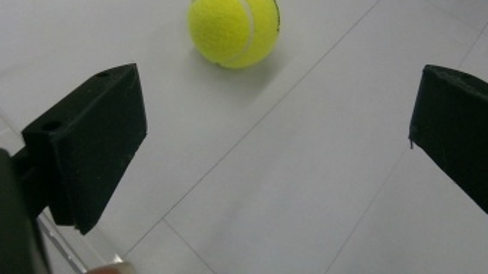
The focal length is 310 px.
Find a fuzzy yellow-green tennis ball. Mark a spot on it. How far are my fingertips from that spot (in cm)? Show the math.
Where the fingertips would meet: at (272, 92), depth ≈ 10.8 cm
Fuzzy yellow-green tennis ball: at (232, 10), depth ≈ 19.1 cm
Ahead = object depth - fingertip depth = 19.1 - 10.8 = 8.3 cm
Right of the fingertips ≈ -2.1 cm
Down from the fingertips ≈ -5.5 cm
Distance = √(ahead² + right² + down²) = √(8.3² + (-2.1)² + (-5.5)²) = 10.2 cm
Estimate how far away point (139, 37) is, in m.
0.247
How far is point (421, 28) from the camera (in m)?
0.285
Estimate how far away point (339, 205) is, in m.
0.196
